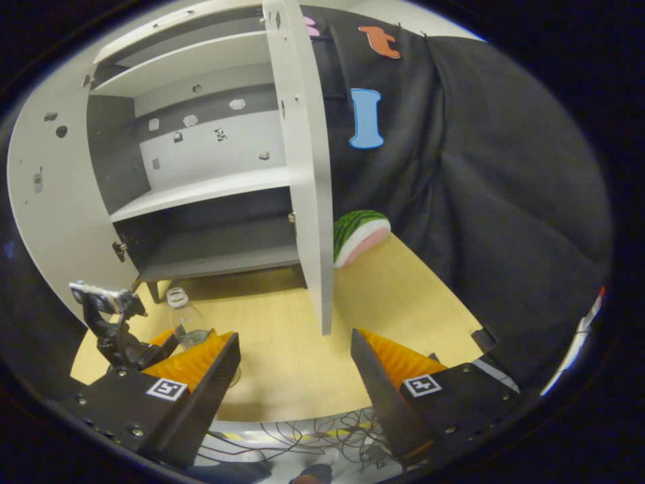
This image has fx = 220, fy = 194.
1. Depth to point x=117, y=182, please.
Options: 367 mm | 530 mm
367 mm
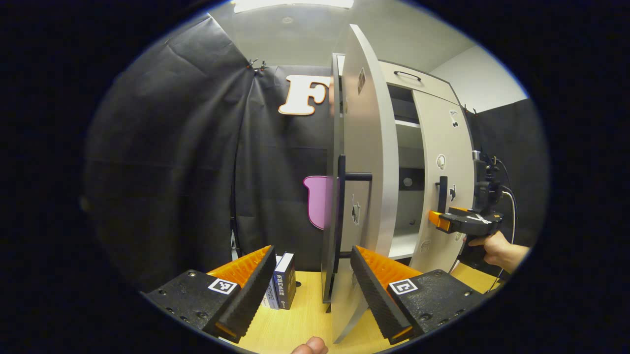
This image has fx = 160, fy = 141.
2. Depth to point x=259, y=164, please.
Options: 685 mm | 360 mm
685 mm
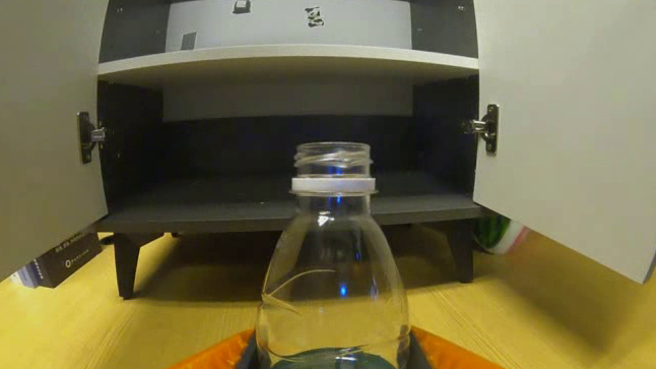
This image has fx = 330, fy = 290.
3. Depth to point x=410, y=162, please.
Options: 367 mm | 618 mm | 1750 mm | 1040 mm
618 mm
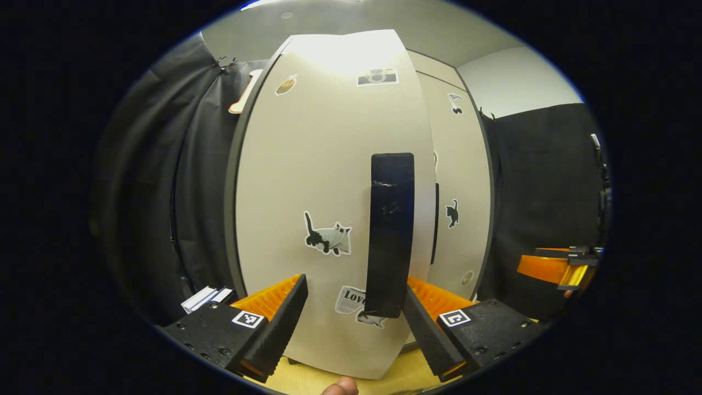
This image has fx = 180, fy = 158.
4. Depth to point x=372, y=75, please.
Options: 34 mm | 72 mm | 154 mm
154 mm
